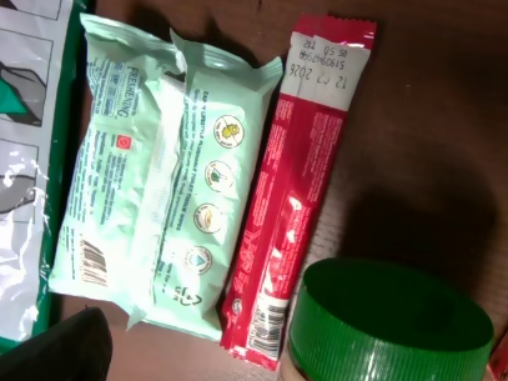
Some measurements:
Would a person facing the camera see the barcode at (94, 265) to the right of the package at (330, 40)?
Yes
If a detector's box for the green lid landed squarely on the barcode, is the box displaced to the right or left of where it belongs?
Left
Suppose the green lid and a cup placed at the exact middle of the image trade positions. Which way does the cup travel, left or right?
Right
